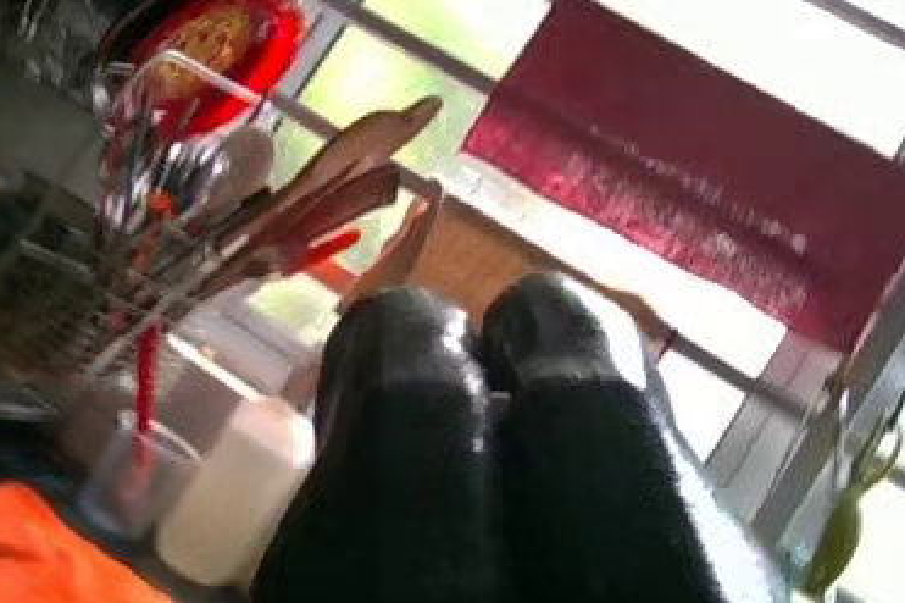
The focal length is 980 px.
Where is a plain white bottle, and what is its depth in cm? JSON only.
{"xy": [213, 540], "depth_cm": 73.7}
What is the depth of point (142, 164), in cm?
63.5
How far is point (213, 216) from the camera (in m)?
0.70
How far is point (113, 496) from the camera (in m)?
0.72
